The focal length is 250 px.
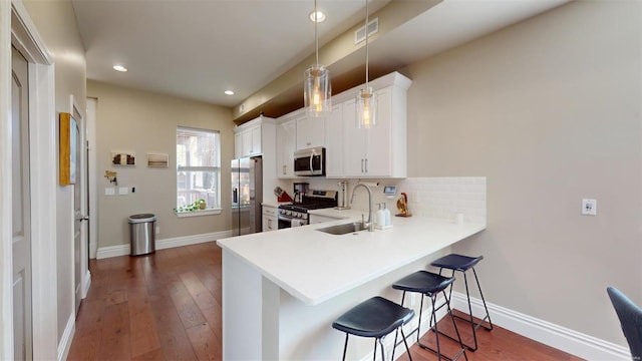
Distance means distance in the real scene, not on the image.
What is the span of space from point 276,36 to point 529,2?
2.20 metres

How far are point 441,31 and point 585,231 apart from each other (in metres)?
1.91

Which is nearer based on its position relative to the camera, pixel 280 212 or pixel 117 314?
pixel 117 314

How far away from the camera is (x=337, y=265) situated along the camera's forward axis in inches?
49.1

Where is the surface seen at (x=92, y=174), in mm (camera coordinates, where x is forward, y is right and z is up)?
(3994, -3619, 87)

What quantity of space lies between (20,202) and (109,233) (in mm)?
3407

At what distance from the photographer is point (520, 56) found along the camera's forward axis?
6.88 ft

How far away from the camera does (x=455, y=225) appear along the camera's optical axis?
2.31m

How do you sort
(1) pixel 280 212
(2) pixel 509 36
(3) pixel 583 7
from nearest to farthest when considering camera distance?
1. (3) pixel 583 7
2. (2) pixel 509 36
3. (1) pixel 280 212

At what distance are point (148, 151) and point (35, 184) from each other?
3.31m

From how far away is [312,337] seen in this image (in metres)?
1.36

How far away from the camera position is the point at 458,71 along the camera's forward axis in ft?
8.08

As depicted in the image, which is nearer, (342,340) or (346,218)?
(342,340)

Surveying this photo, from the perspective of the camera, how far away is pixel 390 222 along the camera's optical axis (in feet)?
7.44

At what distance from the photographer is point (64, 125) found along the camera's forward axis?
187 centimetres

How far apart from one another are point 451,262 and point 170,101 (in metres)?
5.15

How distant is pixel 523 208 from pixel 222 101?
4952 millimetres

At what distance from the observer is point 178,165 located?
192 inches

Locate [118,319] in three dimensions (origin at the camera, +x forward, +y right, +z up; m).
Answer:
(2.32, -1.86, -1.28)

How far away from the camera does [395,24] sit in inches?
83.6

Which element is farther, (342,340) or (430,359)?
(430,359)

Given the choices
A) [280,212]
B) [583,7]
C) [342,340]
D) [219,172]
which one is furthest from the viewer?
[219,172]

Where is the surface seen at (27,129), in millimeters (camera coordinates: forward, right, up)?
(1476, -1719, 297)
